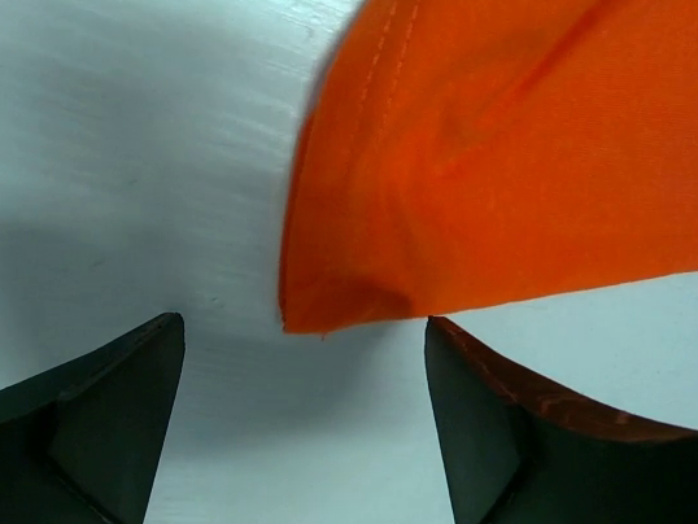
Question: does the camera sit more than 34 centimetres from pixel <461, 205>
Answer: no

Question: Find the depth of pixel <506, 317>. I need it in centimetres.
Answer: 18.1 centimetres

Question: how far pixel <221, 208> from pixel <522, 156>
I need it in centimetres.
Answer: 8.8 centimetres

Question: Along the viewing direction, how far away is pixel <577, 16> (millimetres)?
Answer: 136 millimetres

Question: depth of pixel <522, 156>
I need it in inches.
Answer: 6.0 inches

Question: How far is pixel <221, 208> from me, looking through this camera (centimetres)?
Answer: 13.7 centimetres

